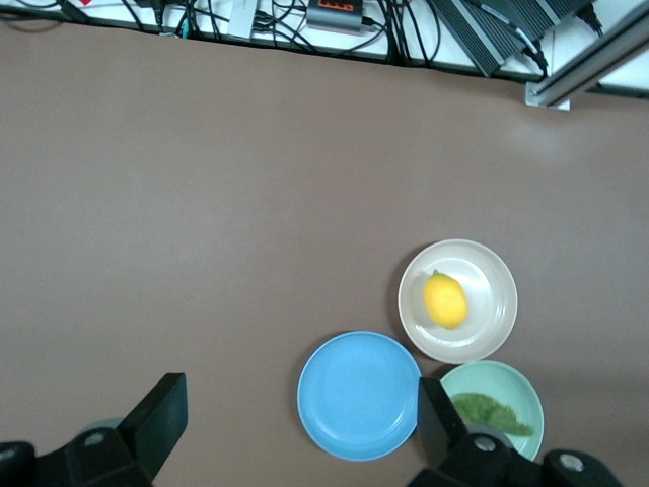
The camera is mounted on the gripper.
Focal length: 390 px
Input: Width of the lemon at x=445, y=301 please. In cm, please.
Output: Looks like 7.5 cm.
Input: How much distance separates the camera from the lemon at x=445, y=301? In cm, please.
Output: Depth: 58.2 cm.
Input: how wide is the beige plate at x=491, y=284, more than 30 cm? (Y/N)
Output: N.
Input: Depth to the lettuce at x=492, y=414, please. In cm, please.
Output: The lettuce at x=492, y=414 sits about 63.2 cm away.
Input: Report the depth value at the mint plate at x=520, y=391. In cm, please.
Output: The camera is 63.6 cm from the mint plate at x=520, y=391.
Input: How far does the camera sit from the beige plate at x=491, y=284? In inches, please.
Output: It's about 25.5 in away.
